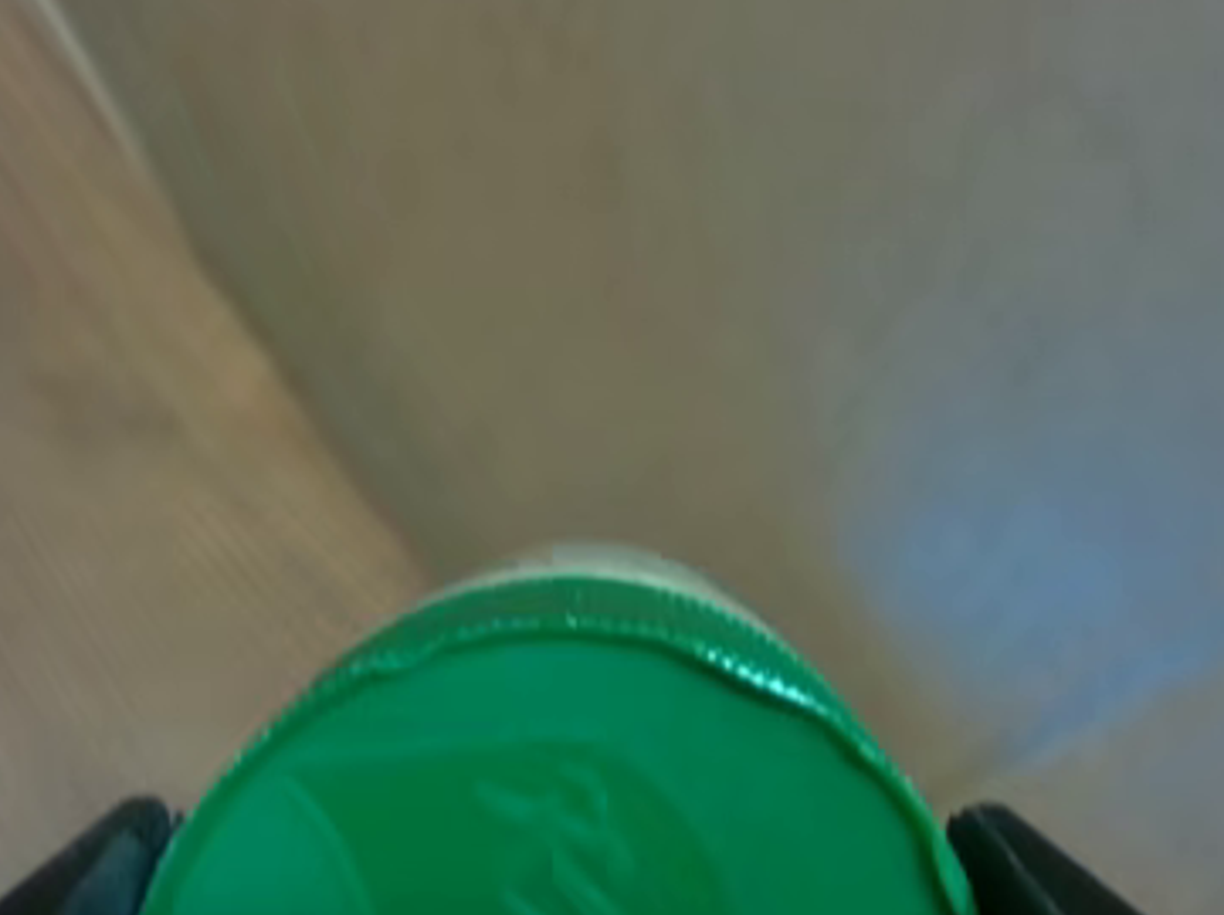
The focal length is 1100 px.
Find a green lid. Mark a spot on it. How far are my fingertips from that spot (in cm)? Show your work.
Where the fingertips would meet: at (594, 863), depth ≈ 9.5 cm
Green lid: at (564, 852), depth ≈ 8.0 cm
Ahead = object depth - fingertip depth = 8.0 - 9.5 = -1.5 cm
Right of the fingertips ≈ -0.2 cm
Down from the fingertips ≈ -0.6 cm
Straight-line distance = √(ahead² + right² + down²) = √((-1.5)² + (-0.2)² + (-0.6)²) = 1.6 cm
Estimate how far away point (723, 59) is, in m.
0.27
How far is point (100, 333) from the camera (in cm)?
36.4
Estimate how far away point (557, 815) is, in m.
0.08
